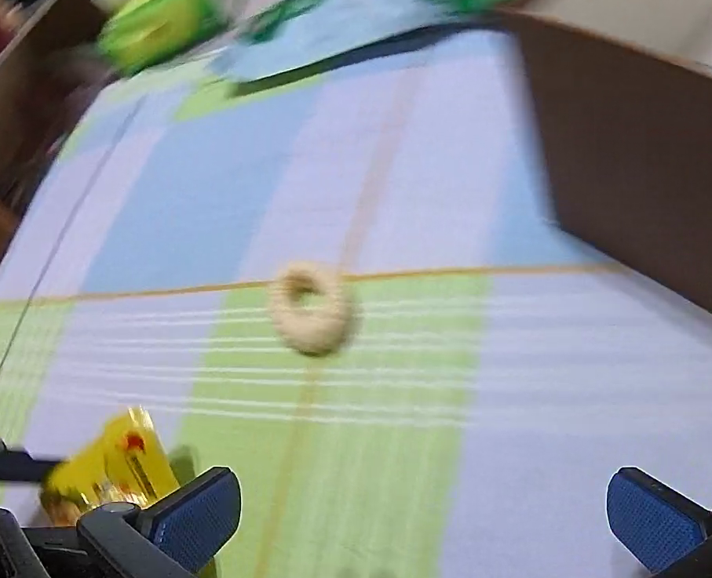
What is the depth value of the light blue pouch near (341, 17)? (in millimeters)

Maybe 393 mm.

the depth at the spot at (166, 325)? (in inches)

13.2 in.

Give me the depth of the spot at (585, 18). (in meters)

Roughly 0.204 m.

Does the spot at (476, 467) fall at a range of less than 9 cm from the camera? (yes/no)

no

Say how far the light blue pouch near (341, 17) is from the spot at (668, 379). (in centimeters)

The distance is about 32.8 cm.

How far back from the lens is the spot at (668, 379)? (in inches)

Looks like 8.1 in.

